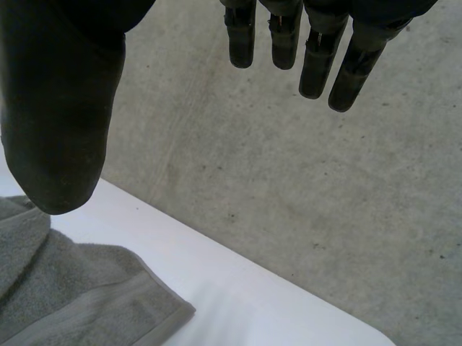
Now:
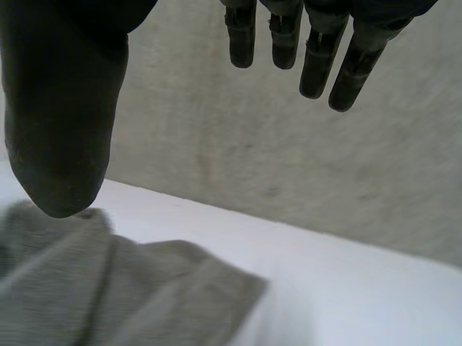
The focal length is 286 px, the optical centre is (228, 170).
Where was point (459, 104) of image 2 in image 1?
[418, 183]
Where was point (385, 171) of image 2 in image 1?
[339, 226]
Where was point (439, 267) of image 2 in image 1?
[367, 329]
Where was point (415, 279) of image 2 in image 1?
[341, 336]
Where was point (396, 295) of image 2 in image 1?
out of view
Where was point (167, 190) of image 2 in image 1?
[130, 190]
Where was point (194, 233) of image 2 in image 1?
[142, 241]
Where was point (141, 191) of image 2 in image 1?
[104, 184]
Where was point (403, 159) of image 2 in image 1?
[358, 219]
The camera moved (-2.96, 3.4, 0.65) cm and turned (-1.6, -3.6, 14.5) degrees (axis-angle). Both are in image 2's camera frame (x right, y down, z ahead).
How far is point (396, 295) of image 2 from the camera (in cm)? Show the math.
In image 1: out of view, so can't triangulate
Estimated depth: about 50.0 cm
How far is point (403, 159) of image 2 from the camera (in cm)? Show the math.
In image 1: (358, 219)
Lens distortion: small
Corrected for the turn = (358, 219) rotated by (1.6, 3.6, -14.5) degrees = (387, 175)
Disparity in x = 387 - 403 = -16 px
Pixels from centre = 387 - 228 = 159 px
Depth = (focal length * move right - pixels from centre * move ahead) / disparity = (286 * (-2.96) - 159 * 0.65) / (-16) = (-846.56 - 103.35) / (-16) = -949.91 / (-16) = 59.4 cm
